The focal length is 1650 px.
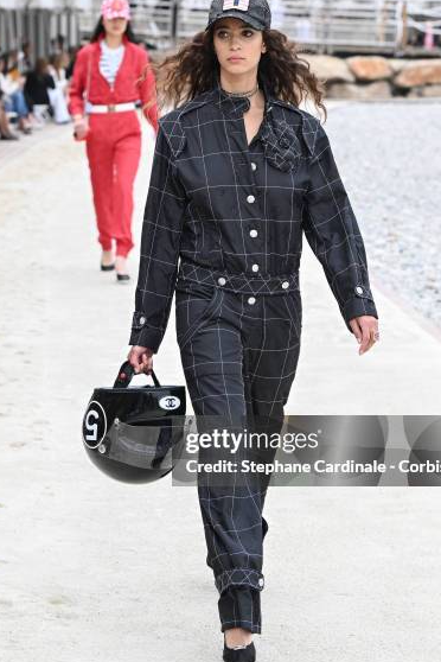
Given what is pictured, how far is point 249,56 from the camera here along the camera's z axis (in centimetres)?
435

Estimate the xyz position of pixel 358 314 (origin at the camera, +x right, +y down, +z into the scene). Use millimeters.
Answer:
(368, -43, 4389)

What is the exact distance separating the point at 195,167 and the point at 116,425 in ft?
2.31

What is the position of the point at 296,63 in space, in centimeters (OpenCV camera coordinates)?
(21, -74, 454)

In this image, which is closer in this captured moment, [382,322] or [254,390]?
[254,390]

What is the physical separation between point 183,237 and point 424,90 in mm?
39151

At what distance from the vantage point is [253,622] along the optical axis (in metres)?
4.10

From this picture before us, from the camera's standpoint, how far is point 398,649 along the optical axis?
430 centimetres

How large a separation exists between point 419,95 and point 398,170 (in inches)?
840

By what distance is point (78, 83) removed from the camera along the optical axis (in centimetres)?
1042

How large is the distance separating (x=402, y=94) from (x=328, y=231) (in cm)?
3915

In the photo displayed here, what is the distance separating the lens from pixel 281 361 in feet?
14.4

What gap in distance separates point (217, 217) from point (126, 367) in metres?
0.48

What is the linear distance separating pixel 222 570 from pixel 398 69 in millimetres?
39463

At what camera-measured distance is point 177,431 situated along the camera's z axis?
438 cm

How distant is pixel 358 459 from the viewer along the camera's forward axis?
6.20m

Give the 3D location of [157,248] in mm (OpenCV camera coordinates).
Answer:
(-166, -216, 4309)

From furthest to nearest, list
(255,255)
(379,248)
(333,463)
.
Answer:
(379,248) → (333,463) → (255,255)

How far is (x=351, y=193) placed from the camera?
18602mm

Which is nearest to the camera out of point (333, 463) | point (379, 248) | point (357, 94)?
point (333, 463)

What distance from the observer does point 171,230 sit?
4.30 m

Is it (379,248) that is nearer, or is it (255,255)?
(255,255)

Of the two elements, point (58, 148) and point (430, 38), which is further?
point (430, 38)
